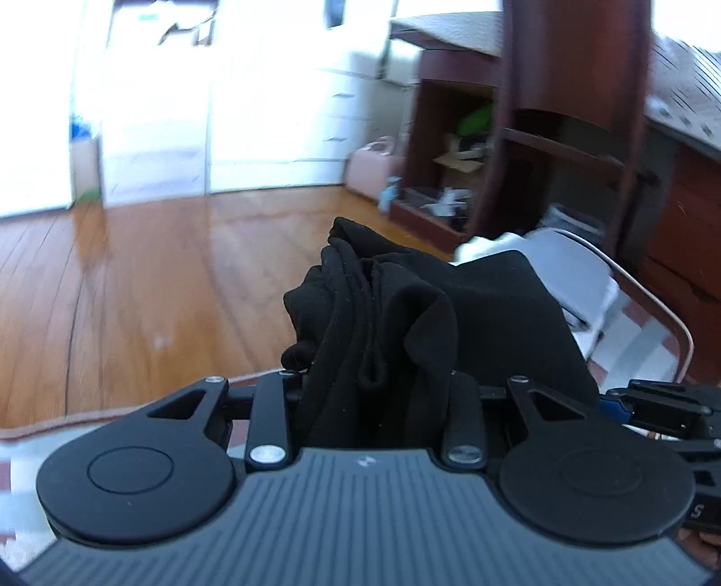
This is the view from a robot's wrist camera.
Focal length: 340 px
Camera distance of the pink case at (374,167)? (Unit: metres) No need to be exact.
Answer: 1.34 m.
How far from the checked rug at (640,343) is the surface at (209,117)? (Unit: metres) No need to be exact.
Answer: 1.46 m.
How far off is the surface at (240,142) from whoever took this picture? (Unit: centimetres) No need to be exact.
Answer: 116 cm.
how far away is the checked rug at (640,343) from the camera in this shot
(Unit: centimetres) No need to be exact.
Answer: 53 cm.
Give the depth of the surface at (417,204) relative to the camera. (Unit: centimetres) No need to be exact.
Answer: 116 cm.
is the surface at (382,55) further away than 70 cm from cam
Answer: Yes.
